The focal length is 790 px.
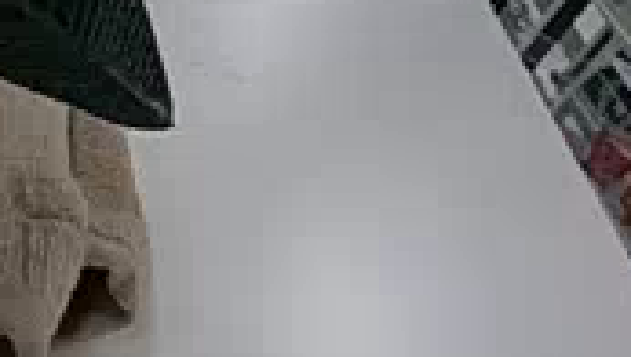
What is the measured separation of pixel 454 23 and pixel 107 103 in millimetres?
496

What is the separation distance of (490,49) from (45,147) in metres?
0.454

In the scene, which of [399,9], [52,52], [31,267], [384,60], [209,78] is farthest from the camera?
[399,9]

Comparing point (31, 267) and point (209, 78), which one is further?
point (209, 78)

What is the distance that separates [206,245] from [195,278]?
0.061 ft

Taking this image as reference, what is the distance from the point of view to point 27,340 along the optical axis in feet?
0.680

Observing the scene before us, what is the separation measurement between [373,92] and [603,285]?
0.597 feet

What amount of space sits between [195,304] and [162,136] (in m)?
0.086

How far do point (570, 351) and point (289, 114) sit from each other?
0.617 ft

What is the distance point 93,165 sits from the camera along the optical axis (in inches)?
11.53

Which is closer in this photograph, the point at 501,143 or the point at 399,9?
the point at 501,143

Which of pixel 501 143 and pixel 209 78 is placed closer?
pixel 209 78

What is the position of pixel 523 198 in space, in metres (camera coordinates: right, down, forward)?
(0.131, 0.012, 0.486)

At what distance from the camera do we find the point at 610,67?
2.351m

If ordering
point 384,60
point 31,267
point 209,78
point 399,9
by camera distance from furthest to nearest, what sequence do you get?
point 399,9 > point 384,60 > point 209,78 > point 31,267

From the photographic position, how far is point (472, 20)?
68.0 cm

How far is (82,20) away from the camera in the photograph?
17.2 centimetres

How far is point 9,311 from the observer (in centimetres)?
20.7

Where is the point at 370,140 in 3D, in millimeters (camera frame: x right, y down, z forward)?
(31, -20, 438)

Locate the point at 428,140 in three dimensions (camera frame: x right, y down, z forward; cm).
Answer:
(6.9, -2.3, 47.6)

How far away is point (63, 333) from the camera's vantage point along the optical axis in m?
0.248

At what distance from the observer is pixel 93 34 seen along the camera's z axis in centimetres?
17.5

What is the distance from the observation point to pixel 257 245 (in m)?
0.327
